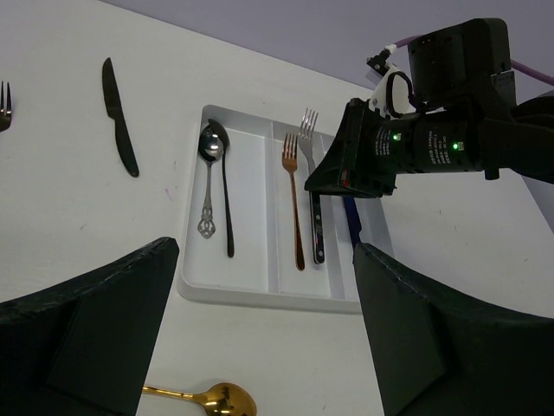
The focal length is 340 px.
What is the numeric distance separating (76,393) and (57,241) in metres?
0.305

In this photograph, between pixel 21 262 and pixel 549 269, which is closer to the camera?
pixel 21 262

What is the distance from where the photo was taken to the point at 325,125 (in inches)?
23.39

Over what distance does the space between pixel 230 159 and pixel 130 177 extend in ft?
0.438

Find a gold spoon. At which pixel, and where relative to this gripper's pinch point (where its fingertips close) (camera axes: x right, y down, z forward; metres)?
(216, 400), offset (-0.047, 0.150, 0.147)

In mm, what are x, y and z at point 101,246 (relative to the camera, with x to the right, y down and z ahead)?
(-179, 36, 346)

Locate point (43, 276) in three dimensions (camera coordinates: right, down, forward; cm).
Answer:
(-21.6, 6.0, 31.2)

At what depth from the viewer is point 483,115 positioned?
0.262 metres

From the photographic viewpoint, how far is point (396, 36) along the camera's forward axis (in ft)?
2.081

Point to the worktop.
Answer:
(69,217)

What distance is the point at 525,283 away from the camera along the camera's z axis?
0.554 metres

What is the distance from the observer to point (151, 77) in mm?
506

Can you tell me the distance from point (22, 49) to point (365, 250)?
541mm

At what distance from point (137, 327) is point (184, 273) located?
253 mm

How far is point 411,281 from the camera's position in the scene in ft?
0.316

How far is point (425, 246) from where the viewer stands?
51.7 centimetres

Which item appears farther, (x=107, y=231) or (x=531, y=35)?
(x=531, y=35)

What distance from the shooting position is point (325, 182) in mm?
402

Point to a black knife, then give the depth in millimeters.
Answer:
[119, 117], 438 millimeters

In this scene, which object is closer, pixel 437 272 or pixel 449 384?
pixel 449 384
